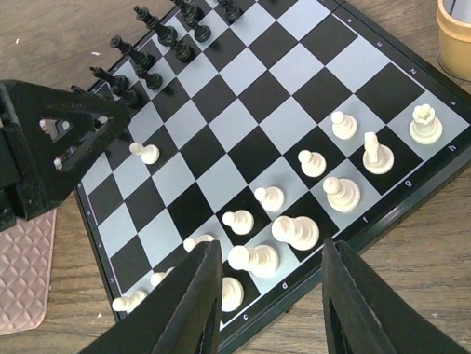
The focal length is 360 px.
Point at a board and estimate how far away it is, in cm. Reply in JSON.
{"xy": [233, 114], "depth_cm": 27.8}
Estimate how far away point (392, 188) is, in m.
0.211
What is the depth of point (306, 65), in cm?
26.6
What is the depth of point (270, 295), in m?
0.219
